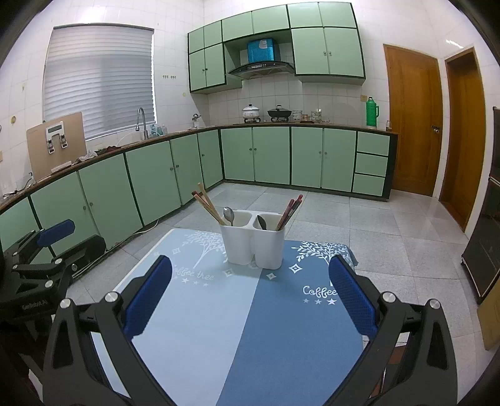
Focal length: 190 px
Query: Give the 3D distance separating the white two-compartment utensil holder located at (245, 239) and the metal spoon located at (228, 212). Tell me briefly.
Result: Around 8.4 cm, point to point.
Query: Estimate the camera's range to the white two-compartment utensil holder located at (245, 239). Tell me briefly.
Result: Maybe 43.7 cm.
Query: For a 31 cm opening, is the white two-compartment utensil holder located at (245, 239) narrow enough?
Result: Yes.
